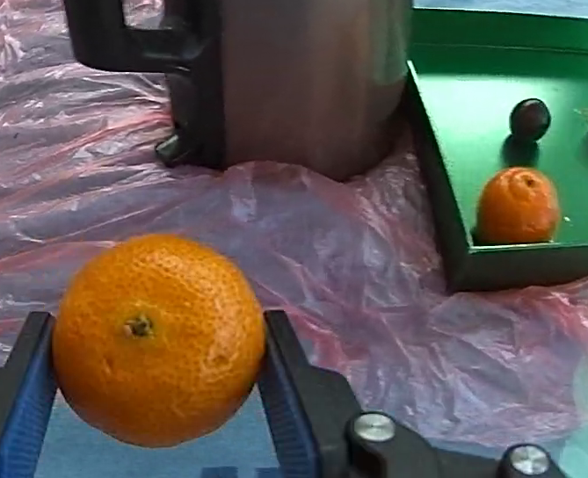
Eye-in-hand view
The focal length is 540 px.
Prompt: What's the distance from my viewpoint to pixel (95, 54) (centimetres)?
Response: 20.3

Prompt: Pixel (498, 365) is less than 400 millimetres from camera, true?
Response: Yes.

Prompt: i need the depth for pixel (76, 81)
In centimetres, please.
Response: 33.3

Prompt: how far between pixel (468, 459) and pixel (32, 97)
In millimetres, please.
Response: 345

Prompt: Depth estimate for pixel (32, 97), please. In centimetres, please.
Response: 32.7

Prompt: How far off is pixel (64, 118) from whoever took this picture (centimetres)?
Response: 31.4

